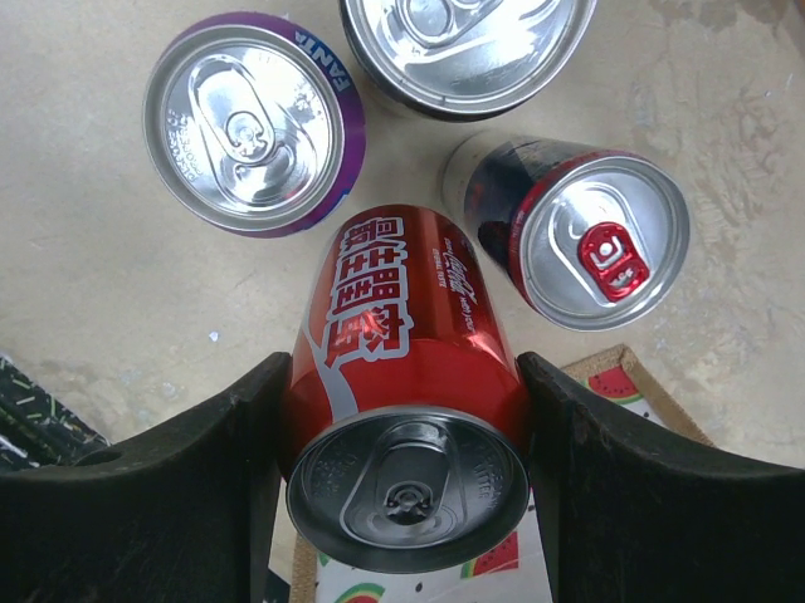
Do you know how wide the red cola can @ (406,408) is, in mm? Approximately 54 millimeters.
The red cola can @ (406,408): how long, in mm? Approximately 113 millimeters.
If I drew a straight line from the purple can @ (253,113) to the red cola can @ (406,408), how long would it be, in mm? Approximately 91 millimeters.
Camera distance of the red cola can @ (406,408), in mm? Approximately 96 millimeters.
